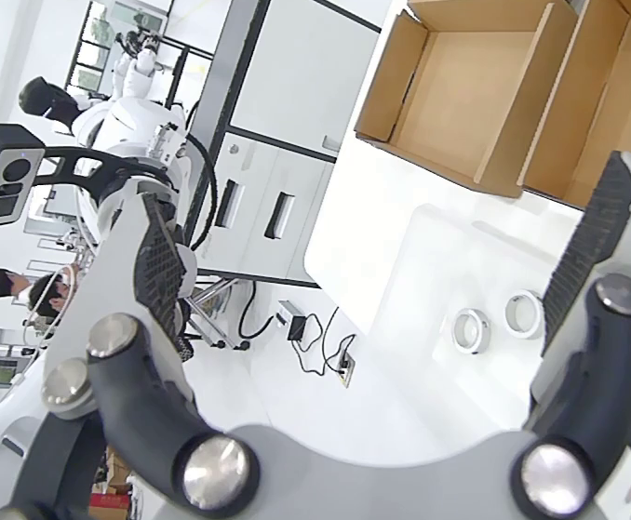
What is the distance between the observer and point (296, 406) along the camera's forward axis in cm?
251.1

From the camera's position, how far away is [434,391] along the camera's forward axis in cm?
56.7

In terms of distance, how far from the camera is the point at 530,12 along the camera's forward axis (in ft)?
1.464

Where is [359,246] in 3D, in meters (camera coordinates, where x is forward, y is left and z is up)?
(0.767, -0.066, 0.019)

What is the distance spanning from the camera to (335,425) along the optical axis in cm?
216.6

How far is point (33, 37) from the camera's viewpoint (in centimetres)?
538.8

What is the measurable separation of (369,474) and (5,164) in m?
0.329

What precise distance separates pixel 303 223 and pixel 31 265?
5.964 meters

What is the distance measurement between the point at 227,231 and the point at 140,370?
1.062 metres

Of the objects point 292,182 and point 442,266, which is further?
point 292,182

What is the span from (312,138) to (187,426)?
43.07 inches

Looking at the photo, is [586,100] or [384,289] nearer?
[586,100]

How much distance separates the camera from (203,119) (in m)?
1.129

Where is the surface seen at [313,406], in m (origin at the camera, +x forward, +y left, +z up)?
(2.357, 0.018, -0.706)

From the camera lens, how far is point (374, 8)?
2.263 metres

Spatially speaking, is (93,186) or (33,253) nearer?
(93,186)

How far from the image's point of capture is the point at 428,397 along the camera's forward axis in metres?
0.575
